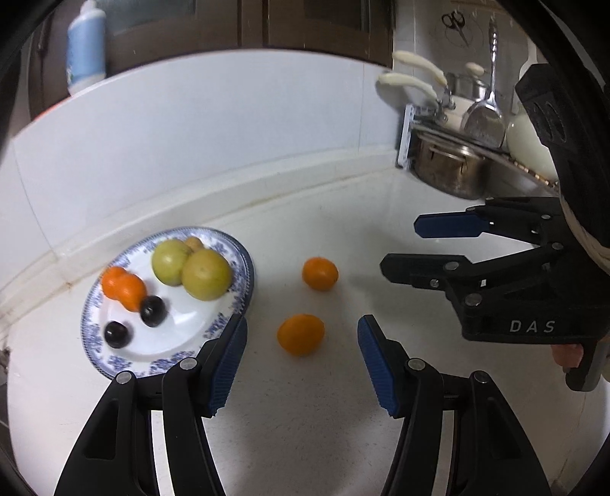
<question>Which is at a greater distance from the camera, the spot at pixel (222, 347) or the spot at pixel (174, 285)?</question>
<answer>the spot at pixel (174, 285)</answer>
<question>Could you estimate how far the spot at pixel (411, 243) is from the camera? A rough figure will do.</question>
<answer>29 centimetres</answer>
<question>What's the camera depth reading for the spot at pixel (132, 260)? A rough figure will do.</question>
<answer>25 centimetres</answer>
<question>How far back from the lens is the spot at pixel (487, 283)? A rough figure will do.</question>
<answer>7 centimetres</answer>
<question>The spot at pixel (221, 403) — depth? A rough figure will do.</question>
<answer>7 centimetres</answer>
